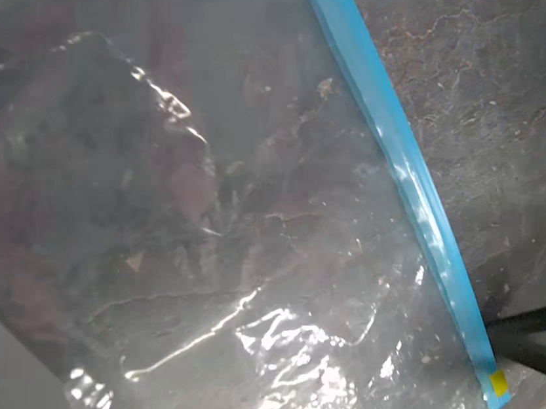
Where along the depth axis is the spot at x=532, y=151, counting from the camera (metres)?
0.223 metres
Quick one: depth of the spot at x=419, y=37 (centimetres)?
18.7 centimetres
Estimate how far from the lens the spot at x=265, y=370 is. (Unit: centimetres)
16.5 centimetres
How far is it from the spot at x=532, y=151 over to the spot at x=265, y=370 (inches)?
7.0 inches
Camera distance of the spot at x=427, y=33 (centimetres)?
18.9 centimetres
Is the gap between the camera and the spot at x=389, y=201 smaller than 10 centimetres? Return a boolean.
false
